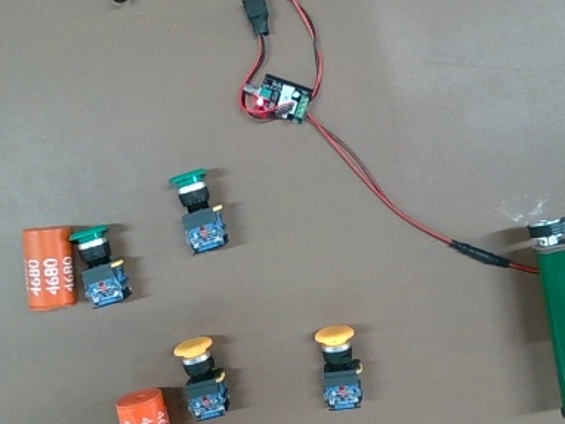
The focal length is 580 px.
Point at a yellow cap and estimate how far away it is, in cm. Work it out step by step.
Pixel: (332, 336)
Edge pixels: (315, 336), (352, 336)
Apparent size = 352 − 315 = 37 px
Physical size ≈ 3.6 cm
Depth = focal length × physical size / apparent size = 580 × 3.6 / 37 = 56.4 cm
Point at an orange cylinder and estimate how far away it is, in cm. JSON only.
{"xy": [141, 409], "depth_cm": 55.9}
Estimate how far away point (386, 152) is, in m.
0.559
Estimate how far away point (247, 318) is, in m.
0.585
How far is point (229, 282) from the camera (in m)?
0.583
